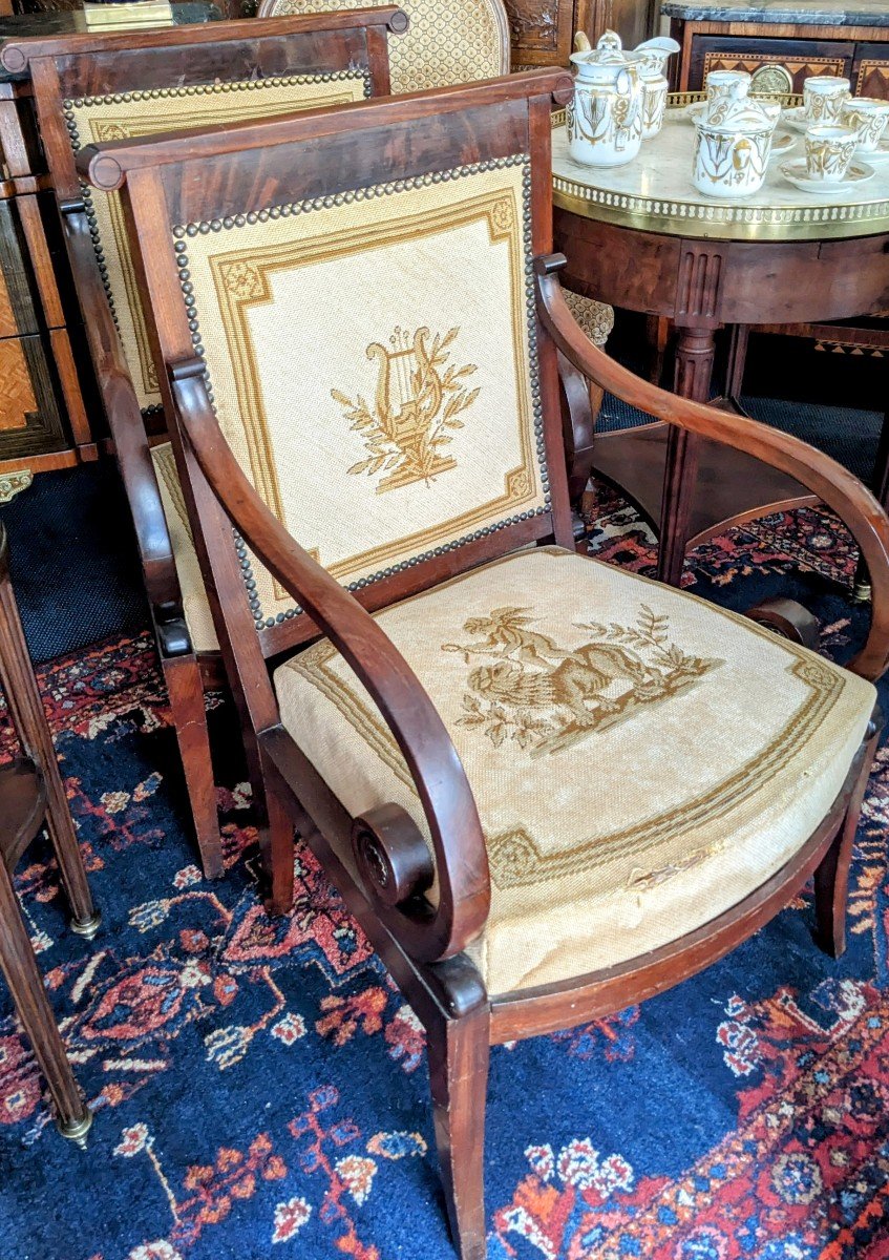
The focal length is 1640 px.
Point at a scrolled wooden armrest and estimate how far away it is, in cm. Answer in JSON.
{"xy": [392, 701], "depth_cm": 135.7}
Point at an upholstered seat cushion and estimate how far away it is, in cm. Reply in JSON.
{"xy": [597, 749], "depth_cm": 153.5}
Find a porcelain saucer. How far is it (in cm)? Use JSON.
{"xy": [824, 184], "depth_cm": 197.3}
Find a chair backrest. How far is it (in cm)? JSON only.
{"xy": [367, 328], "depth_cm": 164.5}
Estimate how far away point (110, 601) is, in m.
2.528
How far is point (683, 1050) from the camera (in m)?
1.748
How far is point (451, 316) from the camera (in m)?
1.702
